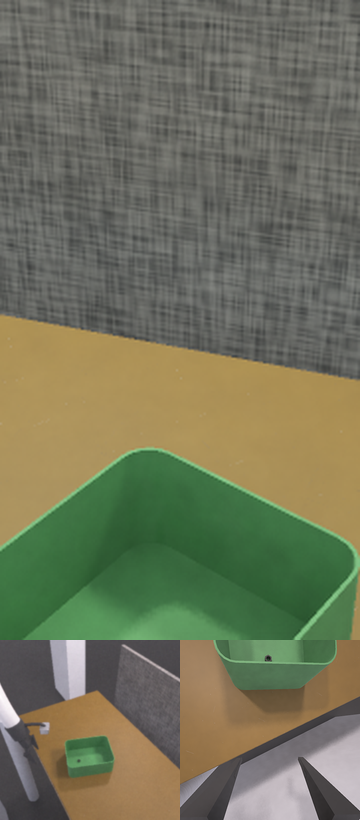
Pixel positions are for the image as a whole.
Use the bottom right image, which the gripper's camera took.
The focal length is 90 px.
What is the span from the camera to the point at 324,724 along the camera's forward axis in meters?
1.17

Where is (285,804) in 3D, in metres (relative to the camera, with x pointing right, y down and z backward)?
(0.066, 0.319, -0.377)

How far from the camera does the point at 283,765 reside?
0.67m

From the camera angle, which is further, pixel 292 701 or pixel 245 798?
pixel 245 798

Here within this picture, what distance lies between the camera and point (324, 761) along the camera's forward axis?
51.3cm

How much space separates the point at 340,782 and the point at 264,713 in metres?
0.43

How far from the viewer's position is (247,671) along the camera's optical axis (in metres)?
0.12

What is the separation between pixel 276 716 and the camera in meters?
0.19

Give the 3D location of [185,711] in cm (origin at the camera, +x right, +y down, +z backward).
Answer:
(-15.7, -3.5, -16.3)

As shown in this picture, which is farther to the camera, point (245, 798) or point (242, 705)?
point (245, 798)

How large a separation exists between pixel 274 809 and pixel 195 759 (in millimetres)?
385

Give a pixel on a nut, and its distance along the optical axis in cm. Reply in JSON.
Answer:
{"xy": [268, 657], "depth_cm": 17.9}

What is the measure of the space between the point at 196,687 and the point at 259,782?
61.4 centimetres

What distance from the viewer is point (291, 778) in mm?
504

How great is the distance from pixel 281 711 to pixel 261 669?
0.307ft

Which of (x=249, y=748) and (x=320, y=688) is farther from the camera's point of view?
(x=320, y=688)

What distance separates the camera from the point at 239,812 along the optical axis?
0.44 metres

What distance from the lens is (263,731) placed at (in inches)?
7.43
